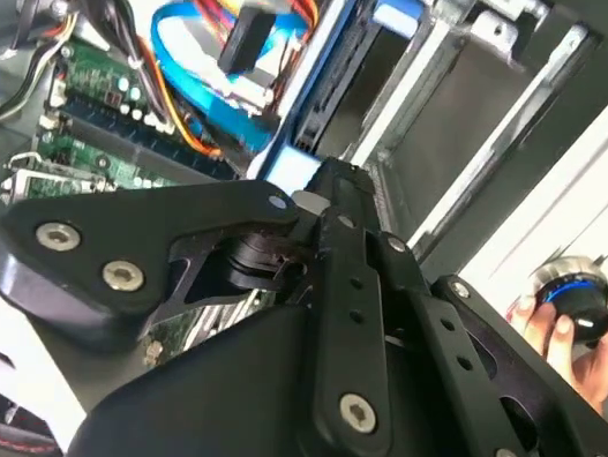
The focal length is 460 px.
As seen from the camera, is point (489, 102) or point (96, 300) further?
point (489, 102)

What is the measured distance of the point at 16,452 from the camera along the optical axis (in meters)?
0.323

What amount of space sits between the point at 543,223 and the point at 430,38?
287 millimetres

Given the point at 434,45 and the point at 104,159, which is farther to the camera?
the point at 104,159

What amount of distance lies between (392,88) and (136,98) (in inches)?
8.33

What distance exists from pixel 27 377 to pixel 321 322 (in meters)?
0.045

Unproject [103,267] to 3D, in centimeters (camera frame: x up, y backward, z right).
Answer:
(-0.6, -7.0, -3.0)

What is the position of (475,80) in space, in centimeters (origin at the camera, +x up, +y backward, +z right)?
(8.8, -26.6, 10.2)

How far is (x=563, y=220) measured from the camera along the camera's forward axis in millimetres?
397

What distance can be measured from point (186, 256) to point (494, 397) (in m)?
0.062

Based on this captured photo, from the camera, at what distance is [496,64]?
0.246m

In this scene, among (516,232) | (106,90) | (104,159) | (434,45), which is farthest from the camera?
(516,232)

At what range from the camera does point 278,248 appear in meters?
0.110

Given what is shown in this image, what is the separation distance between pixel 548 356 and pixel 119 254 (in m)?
0.423

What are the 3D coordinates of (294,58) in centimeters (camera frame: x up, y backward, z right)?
(9.4, -25.0, -0.5)

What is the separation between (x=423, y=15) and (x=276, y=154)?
0.270ft

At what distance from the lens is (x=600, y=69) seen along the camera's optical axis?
0.517ft

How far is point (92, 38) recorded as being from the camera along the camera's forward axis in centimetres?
31.7

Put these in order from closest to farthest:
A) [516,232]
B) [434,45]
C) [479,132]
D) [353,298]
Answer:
[353,298], [434,45], [479,132], [516,232]

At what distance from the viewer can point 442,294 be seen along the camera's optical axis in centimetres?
11.6

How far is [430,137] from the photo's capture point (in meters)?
0.301

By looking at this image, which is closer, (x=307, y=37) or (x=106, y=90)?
(x=307, y=37)

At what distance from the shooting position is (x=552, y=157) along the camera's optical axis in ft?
0.577
